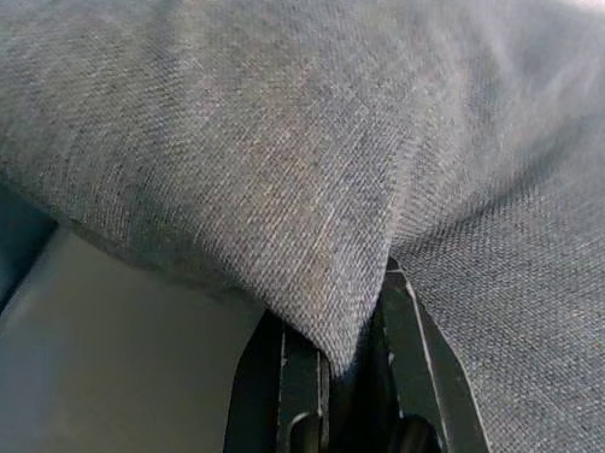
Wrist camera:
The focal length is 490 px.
- Depth estimate for the spot at pixel (479, 135), please. Roughly is fine.
- ~11 cm
- What's the camera depth reading for the pillow seen at (277, 141)? Roughly is fine.
- ~8 cm
- Estimate the camera's range to the spot at pixel (46, 22). Roughly is fine.
- ~10 cm
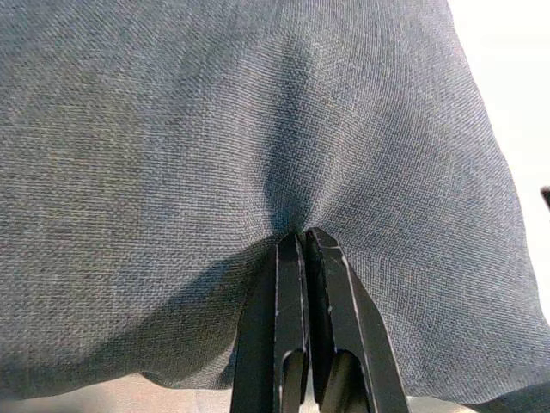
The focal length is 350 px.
- Depth estimate for the grey fabric seen at (216, 138), please. Roughly is fine.
- ~9 cm
- What's the camera depth reading for the spot at pixel (424, 380)? Roughly is fine.
- ~11 cm
- Estimate the camera's range to the spot at pixel (456, 313). Roughly is fine.
- ~11 cm
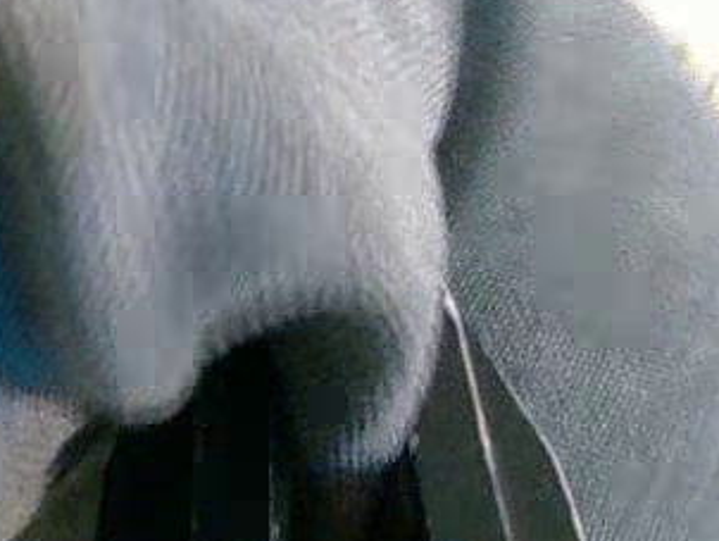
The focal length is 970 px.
- Depth estimate for the grey fabric seen at (65, 60), please. Roughly is fine.
- ~5 cm
- What's the camera depth reading for the spot at pixel (489, 249)? Roughly is fine.
- ~11 cm
- Estimate the camera's range to the spot at pixel (398, 263). Roughly is fine.
- ~7 cm
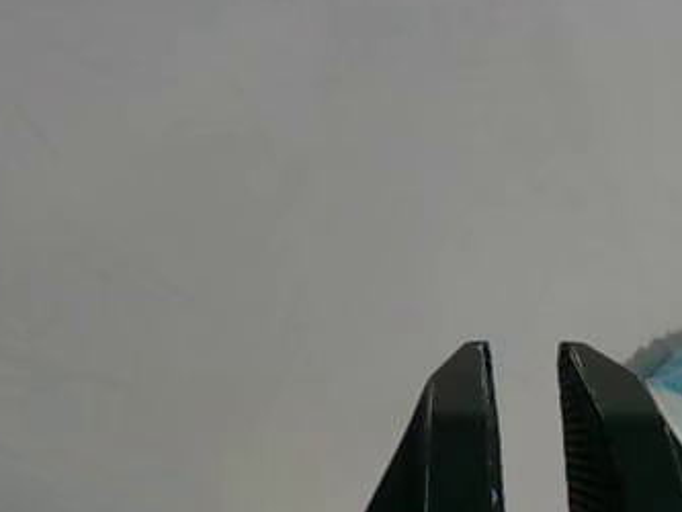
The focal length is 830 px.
- Depth estimate for the spot at pixel (189, 334), please. Roughly is fine.
- ~34 cm
- What's the camera depth reading for the spot at pixel (199, 437)? Roughly is fine.
- ~33 cm
- Estimate the camera's range to the spot at pixel (185, 287). Roughly is fine.
- ~34 cm
